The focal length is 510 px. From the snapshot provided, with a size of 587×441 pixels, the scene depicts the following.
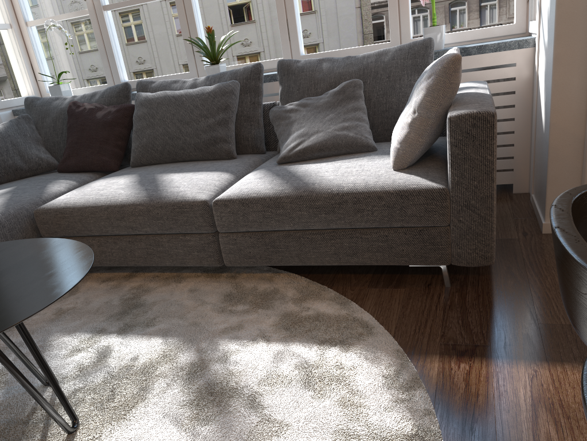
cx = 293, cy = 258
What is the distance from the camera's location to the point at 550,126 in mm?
2129

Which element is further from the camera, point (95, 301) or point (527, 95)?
point (527, 95)

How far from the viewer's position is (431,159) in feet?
6.85

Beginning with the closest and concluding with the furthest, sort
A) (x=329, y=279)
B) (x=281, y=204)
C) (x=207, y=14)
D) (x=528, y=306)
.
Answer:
(x=528, y=306)
(x=281, y=204)
(x=329, y=279)
(x=207, y=14)

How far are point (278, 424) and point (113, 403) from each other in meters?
0.54

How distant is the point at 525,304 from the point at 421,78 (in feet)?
3.07

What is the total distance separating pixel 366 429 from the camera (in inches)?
51.0

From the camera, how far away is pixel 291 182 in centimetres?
208

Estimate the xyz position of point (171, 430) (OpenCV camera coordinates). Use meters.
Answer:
(-0.34, 0.47, 1.39)

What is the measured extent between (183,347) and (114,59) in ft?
8.76

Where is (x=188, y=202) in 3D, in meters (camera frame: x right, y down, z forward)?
(-0.45, -0.24, 2.15)

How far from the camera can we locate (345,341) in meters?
1.69

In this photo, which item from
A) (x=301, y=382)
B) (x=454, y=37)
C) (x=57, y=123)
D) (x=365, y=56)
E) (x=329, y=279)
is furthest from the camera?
(x=57, y=123)

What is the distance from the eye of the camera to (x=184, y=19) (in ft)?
11.0

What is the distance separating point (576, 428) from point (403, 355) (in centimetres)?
51

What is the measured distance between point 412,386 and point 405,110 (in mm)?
1129

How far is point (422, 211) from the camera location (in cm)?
184

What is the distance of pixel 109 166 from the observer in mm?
2886

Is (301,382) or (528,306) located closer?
(301,382)

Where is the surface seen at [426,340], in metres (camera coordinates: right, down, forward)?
(0.43, 0.26, 1.65)

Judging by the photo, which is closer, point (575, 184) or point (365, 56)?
point (575, 184)

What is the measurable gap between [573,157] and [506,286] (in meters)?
0.70

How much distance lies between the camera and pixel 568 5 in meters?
1.94
